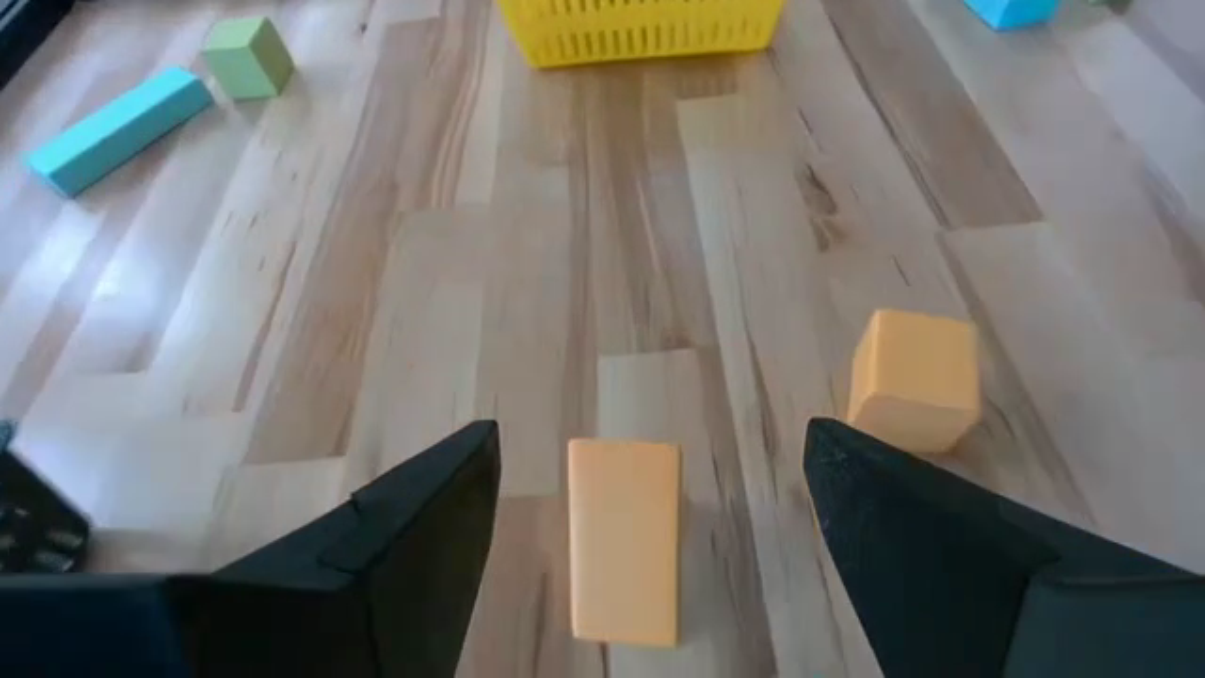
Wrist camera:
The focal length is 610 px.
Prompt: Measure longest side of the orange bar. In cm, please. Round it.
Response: 5 cm.

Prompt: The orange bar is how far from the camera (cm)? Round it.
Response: 15 cm.

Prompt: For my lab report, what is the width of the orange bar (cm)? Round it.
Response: 3 cm.

